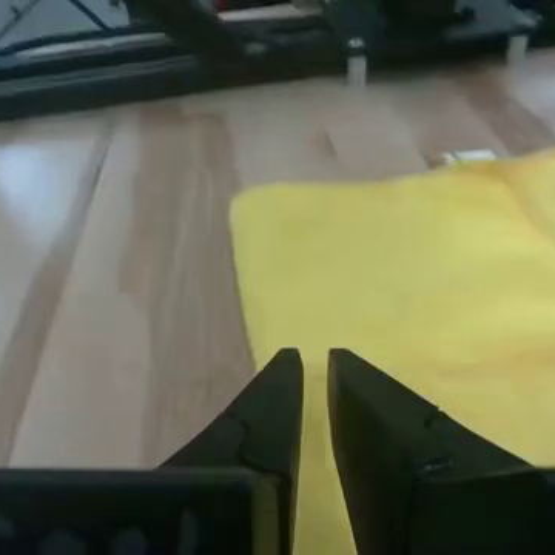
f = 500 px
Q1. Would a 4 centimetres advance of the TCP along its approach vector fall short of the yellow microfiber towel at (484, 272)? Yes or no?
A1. yes

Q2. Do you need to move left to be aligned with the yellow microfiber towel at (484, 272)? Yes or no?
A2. no

